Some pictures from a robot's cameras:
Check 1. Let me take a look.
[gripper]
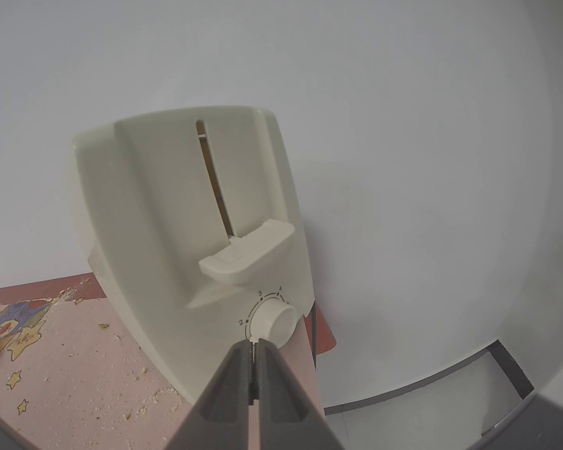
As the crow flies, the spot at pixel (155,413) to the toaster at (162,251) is 12.1cm.
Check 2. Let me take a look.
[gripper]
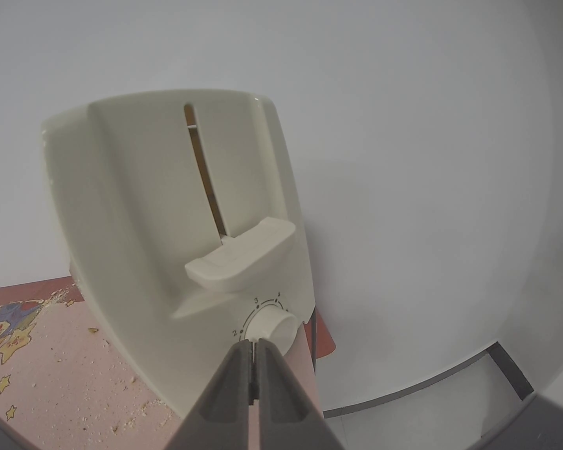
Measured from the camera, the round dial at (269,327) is 9.4cm away.
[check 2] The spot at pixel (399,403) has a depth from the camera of 56.9cm.
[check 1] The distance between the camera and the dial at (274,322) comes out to 10.7cm.
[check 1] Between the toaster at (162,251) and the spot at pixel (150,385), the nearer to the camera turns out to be the toaster at (162,251).
